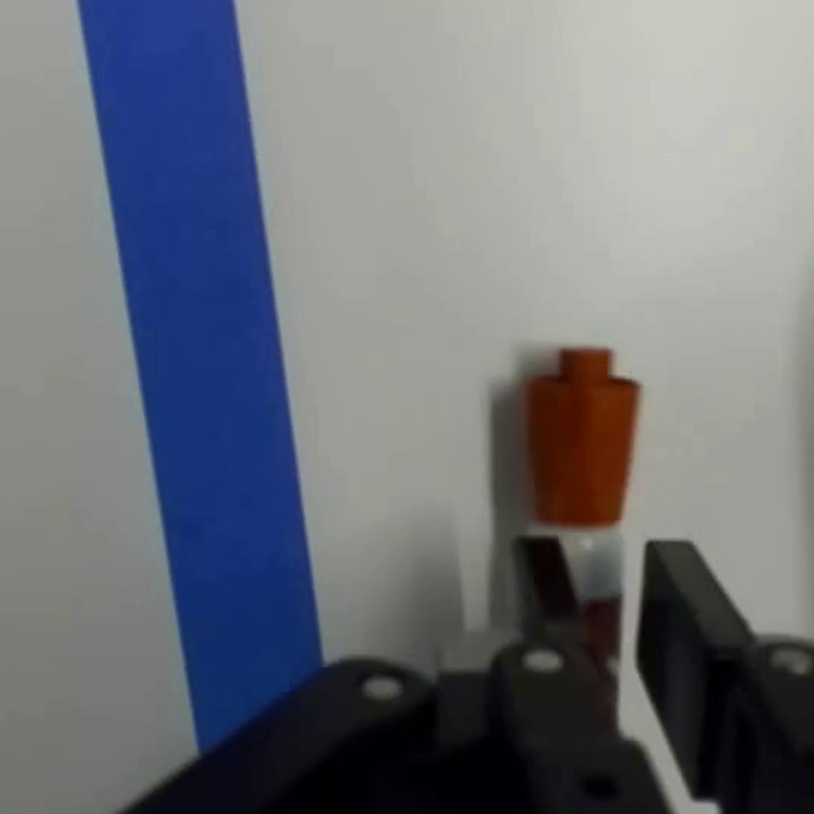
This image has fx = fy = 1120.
Would you mind estimating how wide the orange-red cap at column 580, row 404 is (cm)? Number only. -> 1.7
How long would the orange-red cap at column 580, row 404 be if I held it up to a ruler (cm)? Number only. -> 2.9
Measure how far the orange-red cap at column 580, row 404 and the blue tape at column 254, row 634 are from each other. In cm, please. Number only. -> 6.7
How far is the blue tape at column 254, row 634 from where the picture was taken (cm)? Number only. -> 19.2
